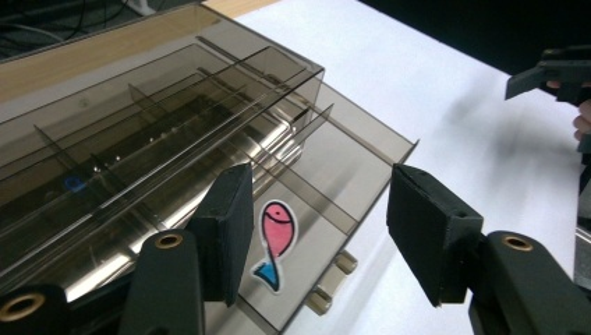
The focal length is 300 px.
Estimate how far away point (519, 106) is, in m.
0.44
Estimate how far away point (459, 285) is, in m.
0.07
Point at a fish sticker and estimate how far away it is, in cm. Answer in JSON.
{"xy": [278, 224], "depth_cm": 17.0}
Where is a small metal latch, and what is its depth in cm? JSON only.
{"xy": [318, 300], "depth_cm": 14.0}
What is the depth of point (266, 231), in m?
0.17
